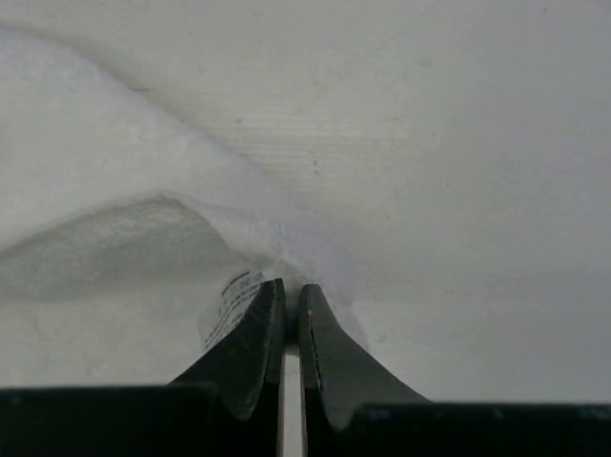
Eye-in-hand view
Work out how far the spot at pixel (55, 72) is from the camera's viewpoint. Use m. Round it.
0.24 meters

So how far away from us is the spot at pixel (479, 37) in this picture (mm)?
293 millimeters

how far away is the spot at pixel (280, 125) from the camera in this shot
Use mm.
279 millimeters

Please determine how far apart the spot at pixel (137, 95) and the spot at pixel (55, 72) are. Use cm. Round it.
4 centimeters

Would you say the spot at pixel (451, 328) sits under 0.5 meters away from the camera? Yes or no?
yes

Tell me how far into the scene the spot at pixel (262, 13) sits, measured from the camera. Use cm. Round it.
28 centimeters

